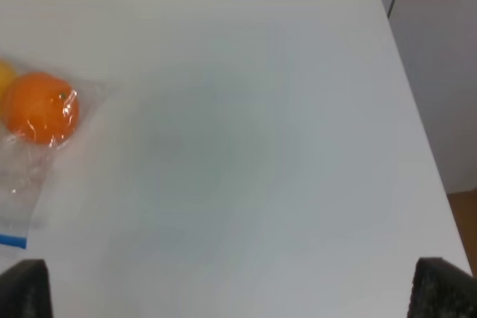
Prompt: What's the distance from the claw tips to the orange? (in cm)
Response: around 42.9 cm

